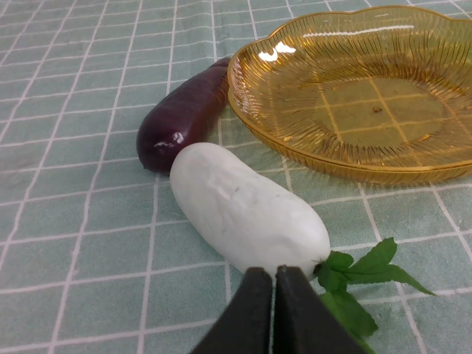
Operator: Before I do anything, I need to know how wide the radish near (253, 220) is. [cm]
Robot: Somewhere near 4.9 cm.
Operator: Compute the norm of the vector from the radish near (253, 220) to the amber plate near (399, 95). [cm]
Robot: About 23.1 cm apart.
Operator: please estimate depth for the radish near (253, 220)
[cm]
Robot: Roughly 23.0 cm from the viewpoint.
Operator: i need the depth for the amber plate near (399, 95)
[cm]
Robot: 39.8 cm from the camera.
